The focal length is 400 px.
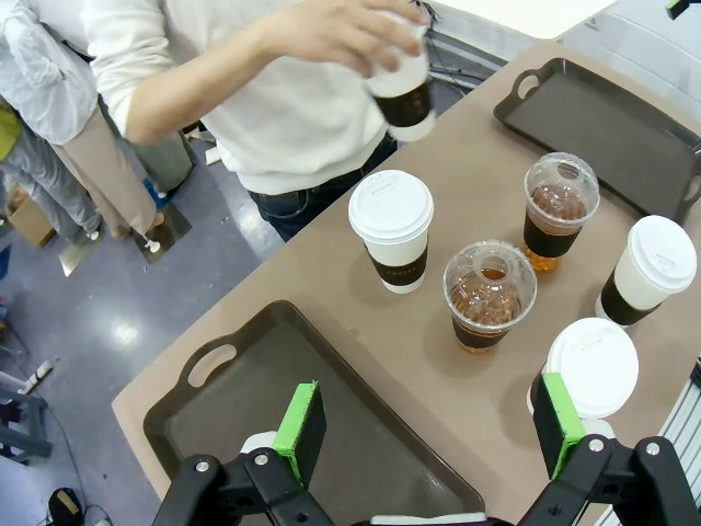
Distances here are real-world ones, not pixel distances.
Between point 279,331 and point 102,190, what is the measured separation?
153.6 centimetres

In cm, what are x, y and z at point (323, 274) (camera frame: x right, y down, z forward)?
(-3.9, 0.8, 57.5)

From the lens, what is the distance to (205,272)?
1.751 m

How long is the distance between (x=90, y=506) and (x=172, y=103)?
1.830 meters

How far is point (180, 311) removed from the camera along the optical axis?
1678mm

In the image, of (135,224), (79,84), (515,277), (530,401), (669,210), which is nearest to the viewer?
(515,277)

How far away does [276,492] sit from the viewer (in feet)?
0.264

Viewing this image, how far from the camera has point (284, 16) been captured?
32.0 cm

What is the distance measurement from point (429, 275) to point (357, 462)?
0.874 feet

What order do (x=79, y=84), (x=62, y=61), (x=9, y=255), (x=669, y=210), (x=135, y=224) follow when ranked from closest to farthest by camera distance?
(x=669, y=210)
(x=62, y=61)
(x=79, y=84)
(x=135, y=224)
(x=9, y=255)

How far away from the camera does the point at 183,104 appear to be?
38.8 cm

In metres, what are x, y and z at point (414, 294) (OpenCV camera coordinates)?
(0.087, 0.034, 0.533)

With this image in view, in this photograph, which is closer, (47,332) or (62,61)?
(62,61)

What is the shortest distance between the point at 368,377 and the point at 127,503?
1501 millimetres

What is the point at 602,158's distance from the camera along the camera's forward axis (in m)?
0.573

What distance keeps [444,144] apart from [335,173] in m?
0.200

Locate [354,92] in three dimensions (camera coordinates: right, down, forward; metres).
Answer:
(0.006, -0.279, 0.587)

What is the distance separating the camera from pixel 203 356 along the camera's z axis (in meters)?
0.543

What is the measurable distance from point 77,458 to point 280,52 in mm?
1971

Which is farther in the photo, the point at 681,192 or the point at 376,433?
the point at 681,192

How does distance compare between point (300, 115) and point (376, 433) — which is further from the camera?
point (300, 115)

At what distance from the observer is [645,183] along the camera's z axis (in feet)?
1.752

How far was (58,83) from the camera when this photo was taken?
1.068 metres
